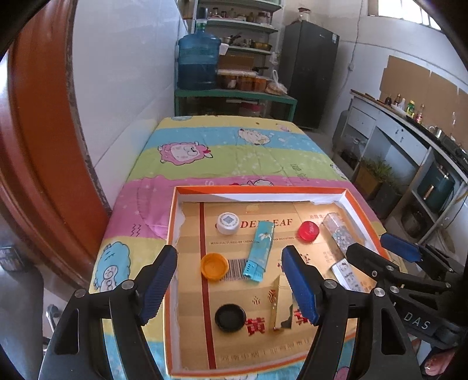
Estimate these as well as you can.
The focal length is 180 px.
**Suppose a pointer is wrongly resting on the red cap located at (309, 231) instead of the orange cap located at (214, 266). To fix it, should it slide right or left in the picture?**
Left.

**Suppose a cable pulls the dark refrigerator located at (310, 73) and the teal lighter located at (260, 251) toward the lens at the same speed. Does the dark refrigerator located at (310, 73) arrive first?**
No.

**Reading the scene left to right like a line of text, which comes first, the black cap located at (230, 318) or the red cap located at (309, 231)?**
The black cap.

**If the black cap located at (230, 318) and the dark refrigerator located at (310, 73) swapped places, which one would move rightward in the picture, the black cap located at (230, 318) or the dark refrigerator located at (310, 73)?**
The black cap.

